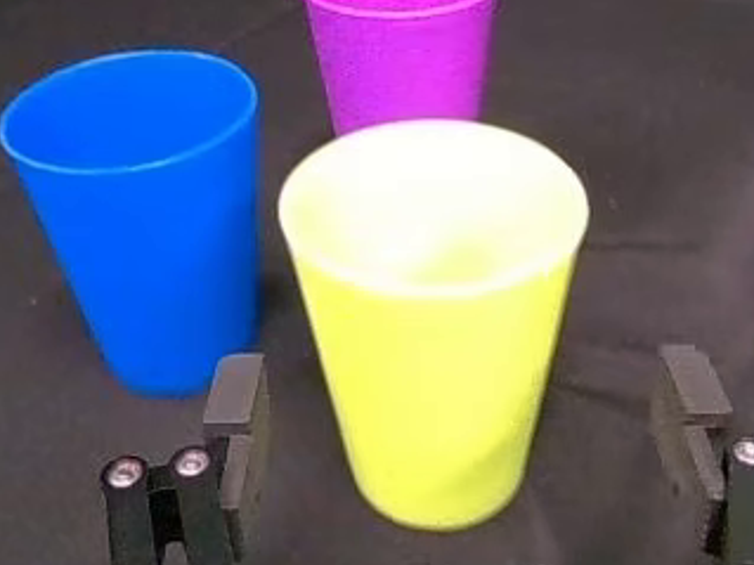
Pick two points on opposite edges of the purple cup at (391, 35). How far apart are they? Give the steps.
Actual size ≈ 5.5 cm
Edge pixels: (316, 43), (490, 25)
Size in the image = √((490 - 316)² + (43 - 25)²) = 175 px
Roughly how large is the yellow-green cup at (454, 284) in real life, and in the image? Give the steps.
Actual size ≈ 9.1 cm
Edge pixels: (408, 121), (514, 491)
Size in the image = √((514 - 408)² + (491 - 121)²) = 385 px
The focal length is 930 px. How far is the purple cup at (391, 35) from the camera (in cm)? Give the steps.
Distance = focal length · actual size / size in the image = 930 · 5.5 / 175 = 29.2 cm
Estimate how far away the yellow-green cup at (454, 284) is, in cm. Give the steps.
Distance = focal length · actual size / size in the image = 930 · 9.1 / 385 = 22.0 cm
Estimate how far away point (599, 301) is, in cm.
28.8
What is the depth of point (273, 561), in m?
0.215
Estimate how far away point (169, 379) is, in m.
0.255
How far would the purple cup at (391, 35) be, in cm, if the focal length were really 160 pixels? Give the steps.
Distance = focal length · actual size / size in the image = 160 · 5.5 / 175 = 5.0 cm
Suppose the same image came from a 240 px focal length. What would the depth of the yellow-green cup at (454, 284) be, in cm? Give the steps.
Distance = focal length · actual size / size in the image = 240 · 9.1 / 385 = 5.7 cm
